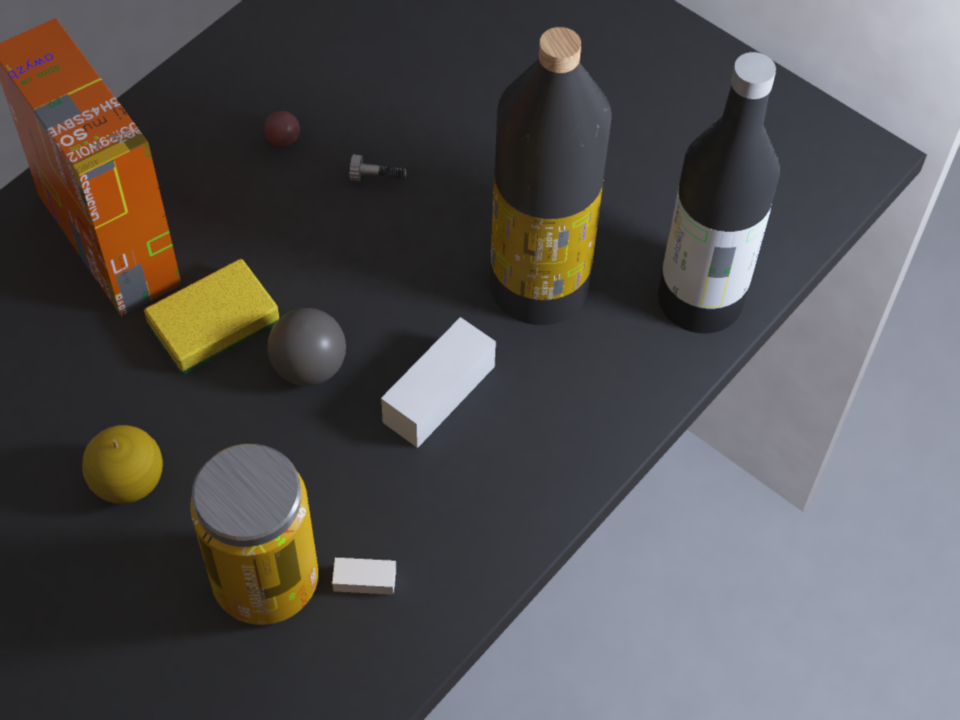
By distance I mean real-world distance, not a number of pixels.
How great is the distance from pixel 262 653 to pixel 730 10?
2.651 feet

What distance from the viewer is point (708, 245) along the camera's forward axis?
134.6 cm

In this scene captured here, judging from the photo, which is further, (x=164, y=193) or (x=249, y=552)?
(x=164, y=193)

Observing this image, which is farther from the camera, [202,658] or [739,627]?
[739,627]

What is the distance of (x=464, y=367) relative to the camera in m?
1.384

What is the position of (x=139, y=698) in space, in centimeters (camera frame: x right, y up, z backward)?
(-25.9, -25.8, -127.0)

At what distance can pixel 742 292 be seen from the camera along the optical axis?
1.420 m

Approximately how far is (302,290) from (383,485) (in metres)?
0.207

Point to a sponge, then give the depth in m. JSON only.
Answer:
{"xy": [212, 316], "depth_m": 1.423}

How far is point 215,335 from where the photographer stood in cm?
141.3

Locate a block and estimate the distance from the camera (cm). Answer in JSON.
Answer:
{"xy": [438, 382], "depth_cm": 137.6}

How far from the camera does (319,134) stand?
5.127 feet

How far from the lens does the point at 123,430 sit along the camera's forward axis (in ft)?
4.365

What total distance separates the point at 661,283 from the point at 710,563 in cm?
83.7

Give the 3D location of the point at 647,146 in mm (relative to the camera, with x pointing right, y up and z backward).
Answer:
(157, 200, -1563)

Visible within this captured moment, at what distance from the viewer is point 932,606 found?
217.7 centimetres

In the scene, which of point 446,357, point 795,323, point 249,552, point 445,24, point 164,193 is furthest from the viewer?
point 795,323

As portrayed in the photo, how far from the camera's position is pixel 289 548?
1.209m

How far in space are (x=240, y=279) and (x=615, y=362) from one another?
33.2 cm
